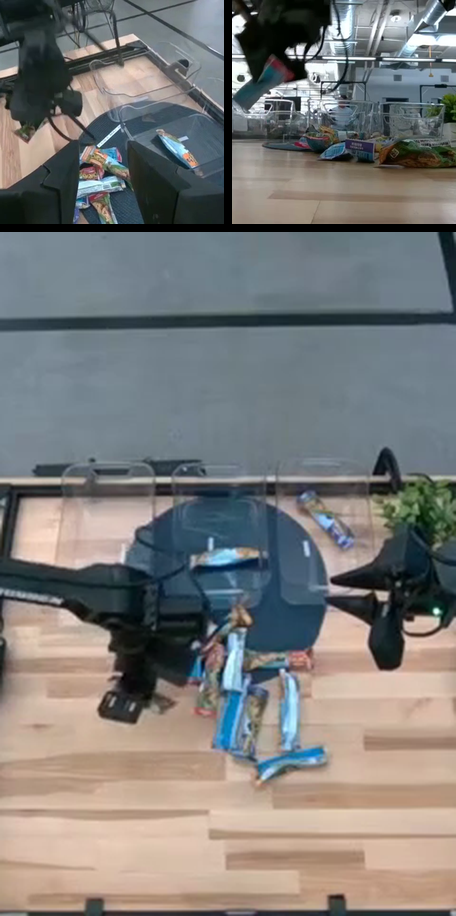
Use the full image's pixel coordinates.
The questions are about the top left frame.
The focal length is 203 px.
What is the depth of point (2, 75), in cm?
78.1
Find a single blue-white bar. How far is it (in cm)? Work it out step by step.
Location: (175, 148)
Endpoints: (159, 129), (194, 167)
Span in the image = sqrt((194 - 159)^2 + (167 - 129)^2) = 52 px
Physical span ≈ 10.9 cm
Depth = focal length * physical span / span in the image = 203 * 10.9 / 52 = 42.6 cm
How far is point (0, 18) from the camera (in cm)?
26.2
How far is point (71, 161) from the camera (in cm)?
7.8
